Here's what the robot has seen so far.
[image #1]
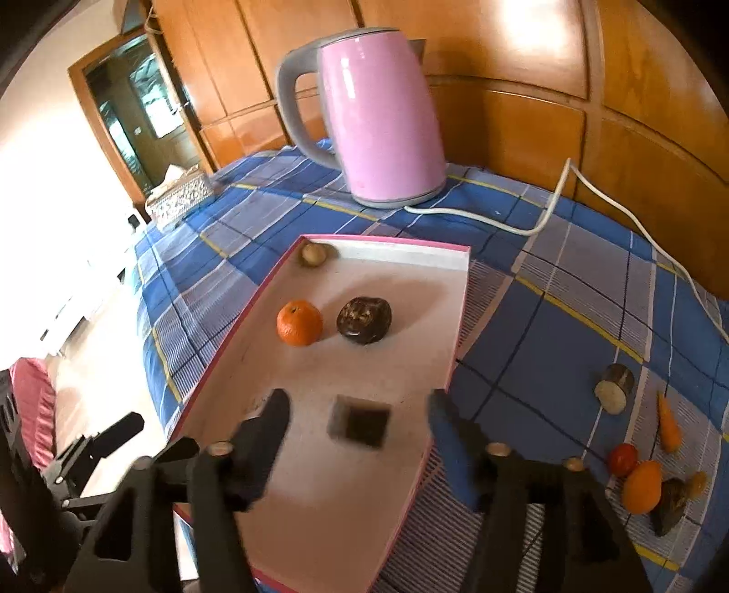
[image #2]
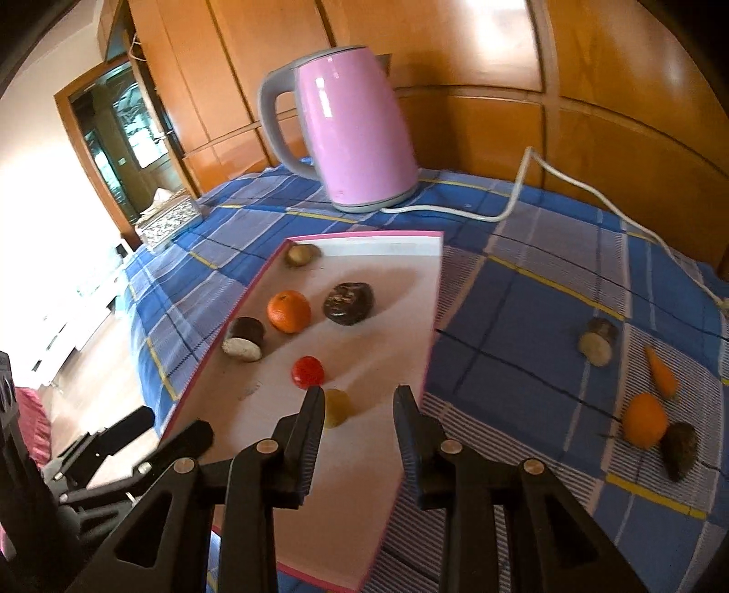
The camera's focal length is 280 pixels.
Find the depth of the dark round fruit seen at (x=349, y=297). around 9.1 inches
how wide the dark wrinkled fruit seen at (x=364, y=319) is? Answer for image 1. around 1.8 inches
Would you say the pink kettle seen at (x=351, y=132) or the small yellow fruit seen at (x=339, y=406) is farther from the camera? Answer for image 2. the pink kettle
